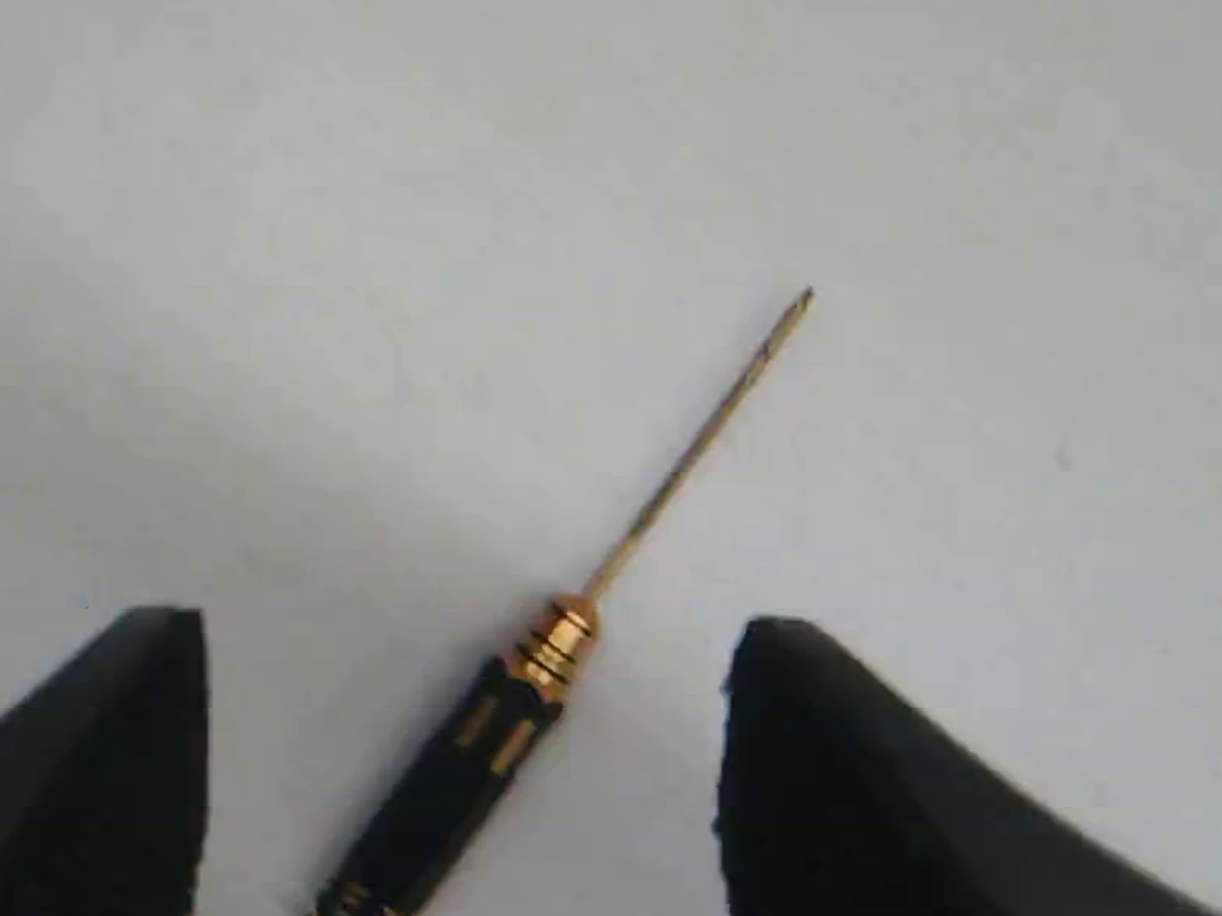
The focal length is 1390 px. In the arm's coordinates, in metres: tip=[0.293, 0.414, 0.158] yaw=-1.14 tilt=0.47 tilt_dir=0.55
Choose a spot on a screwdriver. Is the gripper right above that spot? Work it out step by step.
Screwdriver: at (516, 711)
Spot straight below the gripper: (492, 608)
Gap right in the image ≈ 0.005 m
Gap up in the image ≈ -0.020 m
Image right, in the arm's axes = (cos(yaw), sin(yaw)) = (cos(-1.14), sin(-1.14)) = (0.418, -0.909)
Image up, in the arm's axes = (-sin(yaw), cos(yaw)) = (0.909, 0.418)
Move = gap right · image right + gap up · image up = 0.005 · (0.418, -0.909) + (-0.020) · (0.909, 0.418) = (-0.016, -0.013) m
Goal = tip + move = (0.293, 0.414) + (-0.016, -0.013) = (0.277, 0.401) m
Distance to move = √((-0.016)² + (-0.013)²) = 0.021 m
Lined up (within 0.02 m)? 0.021 ≥ 0.02, so no
